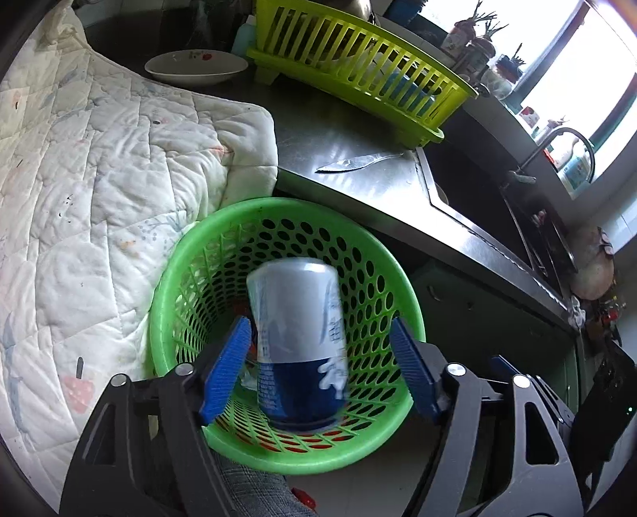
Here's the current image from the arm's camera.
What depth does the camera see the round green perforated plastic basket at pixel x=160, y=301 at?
16.0 cm.
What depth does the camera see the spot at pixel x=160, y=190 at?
16.2 cm.
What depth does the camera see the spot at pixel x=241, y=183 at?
23.1 cm.
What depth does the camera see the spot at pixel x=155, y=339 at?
14.6 cm.
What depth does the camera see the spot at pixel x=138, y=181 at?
15.6 cm.
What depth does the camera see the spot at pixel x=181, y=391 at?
6.1 cm.
